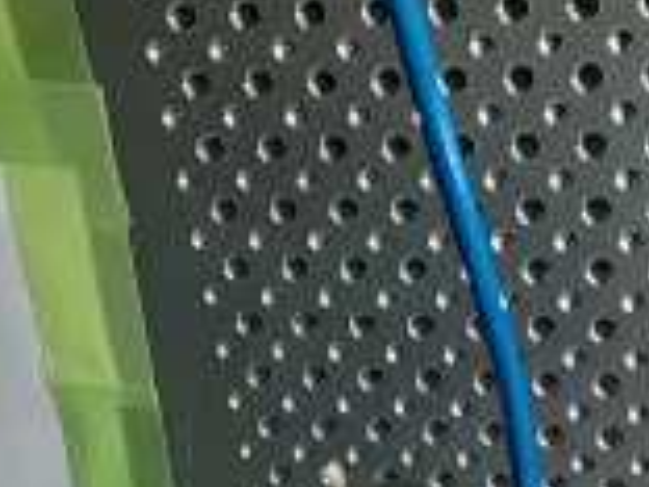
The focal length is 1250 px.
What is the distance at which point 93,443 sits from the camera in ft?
1.55

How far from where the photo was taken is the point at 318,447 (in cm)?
44.0

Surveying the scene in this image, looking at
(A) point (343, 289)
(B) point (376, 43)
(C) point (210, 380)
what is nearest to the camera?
(B) point (376, 43)

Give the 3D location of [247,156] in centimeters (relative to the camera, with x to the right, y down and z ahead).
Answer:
(-2.3, -2.7, 40.3)

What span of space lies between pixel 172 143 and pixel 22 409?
13.1cm

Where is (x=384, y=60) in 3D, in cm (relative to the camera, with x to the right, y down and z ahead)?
(1.8, -5.3, 37.5)

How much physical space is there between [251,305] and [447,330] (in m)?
0.07

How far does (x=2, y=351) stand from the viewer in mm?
472

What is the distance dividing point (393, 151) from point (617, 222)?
72 millimetres

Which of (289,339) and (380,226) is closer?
(380,226)

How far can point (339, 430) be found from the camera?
1.425 feet

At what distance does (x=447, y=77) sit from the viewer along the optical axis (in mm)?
376

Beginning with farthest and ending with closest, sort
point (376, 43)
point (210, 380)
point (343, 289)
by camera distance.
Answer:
point (210, 380)
point (343, 289)
point (376, 43)

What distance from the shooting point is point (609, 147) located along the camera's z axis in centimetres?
36.3

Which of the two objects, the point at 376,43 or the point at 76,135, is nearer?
the point at 376,43

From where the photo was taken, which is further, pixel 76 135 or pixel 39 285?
pixel 39 285

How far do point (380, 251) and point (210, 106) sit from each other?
0.07 metres

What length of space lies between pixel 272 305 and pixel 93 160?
0.235 feet

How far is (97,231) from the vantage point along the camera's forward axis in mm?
435

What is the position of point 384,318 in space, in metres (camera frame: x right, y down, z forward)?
(0.019, 0.024, 0.410)

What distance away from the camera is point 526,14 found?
356mm

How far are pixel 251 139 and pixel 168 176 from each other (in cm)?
3.3

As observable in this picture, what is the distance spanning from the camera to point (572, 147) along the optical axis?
367mm
